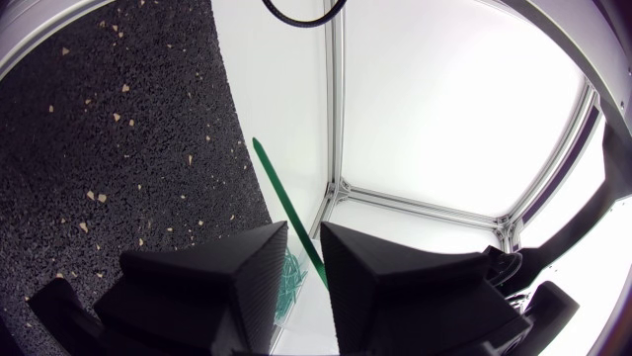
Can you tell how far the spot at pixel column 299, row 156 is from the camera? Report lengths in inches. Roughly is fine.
Maybe 18 inches.
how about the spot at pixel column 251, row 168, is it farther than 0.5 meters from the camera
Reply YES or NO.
NO
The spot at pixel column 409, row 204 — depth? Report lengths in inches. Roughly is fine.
Close to 30 inches.
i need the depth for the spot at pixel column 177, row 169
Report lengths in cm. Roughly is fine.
The camera is 15 centimeters from the spot at pixel column 177, row 169.
